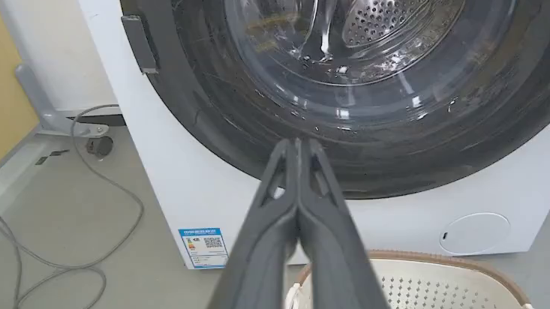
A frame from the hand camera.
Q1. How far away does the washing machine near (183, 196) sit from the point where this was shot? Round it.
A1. Roughly 0.56 m from the viewpoint.

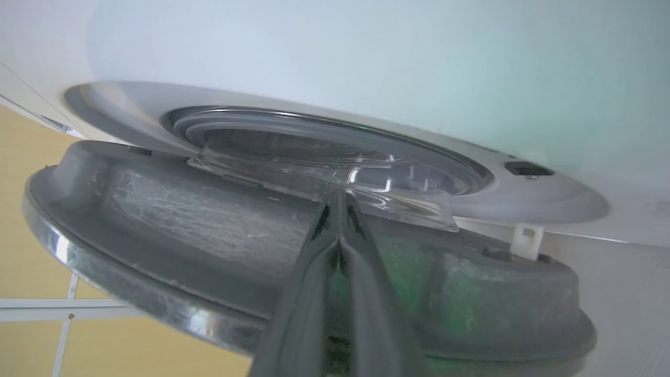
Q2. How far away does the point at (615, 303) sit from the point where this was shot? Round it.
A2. Roughly 0.41 m from the viewpoint.

